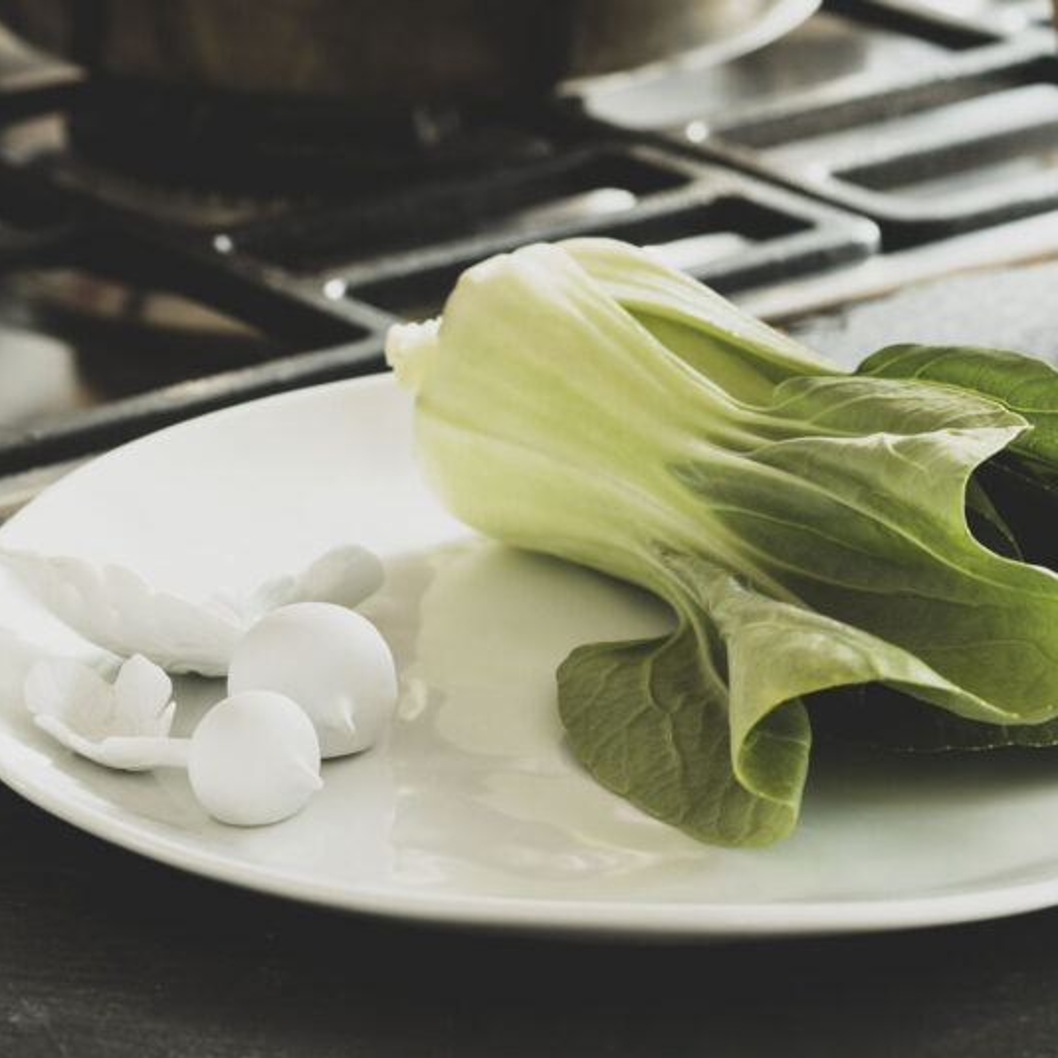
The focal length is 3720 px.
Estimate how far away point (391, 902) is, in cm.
68.5
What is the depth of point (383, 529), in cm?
88.1
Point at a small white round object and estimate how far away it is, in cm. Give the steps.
Position in the image: (321, 670)
Opposite edges: (252, 627), (391, 716)
Span in pixels = sqrt((391 - 252)^2 + (716 - 627)^2) = 165 px
Physical span ≈ 3.4 cm
Depth = focal length * physical span / span in pixels = 3720 * 3.4 / 165 = 76.7 cm
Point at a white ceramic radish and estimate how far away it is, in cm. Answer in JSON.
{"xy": [171, 615], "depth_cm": 77.9}
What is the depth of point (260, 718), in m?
0.732
